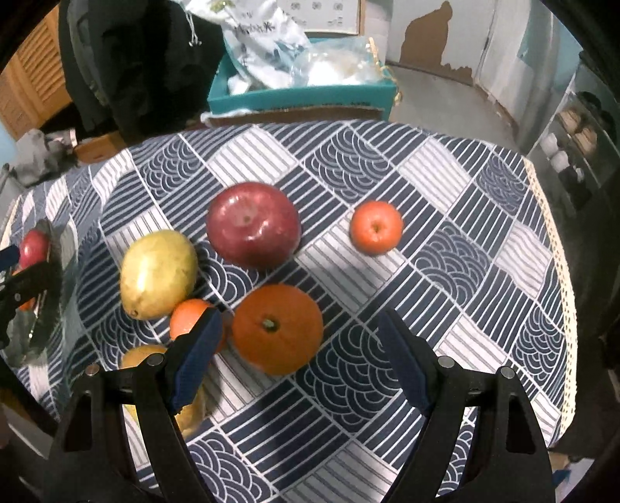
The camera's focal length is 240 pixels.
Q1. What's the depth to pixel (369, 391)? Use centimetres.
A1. 15.9 centimetres from the camera.

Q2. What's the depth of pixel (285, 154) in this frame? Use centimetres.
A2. 24.1 centimetres from the camera.

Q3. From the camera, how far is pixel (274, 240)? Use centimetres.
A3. It's roughly 16.4 centimetres from the lens.

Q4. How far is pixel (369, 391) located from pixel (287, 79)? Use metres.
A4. That's roughly 0.505 metres.

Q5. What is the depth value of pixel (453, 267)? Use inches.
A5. I'd estimate 7.7 inches.

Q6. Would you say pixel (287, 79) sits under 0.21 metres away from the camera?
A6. no

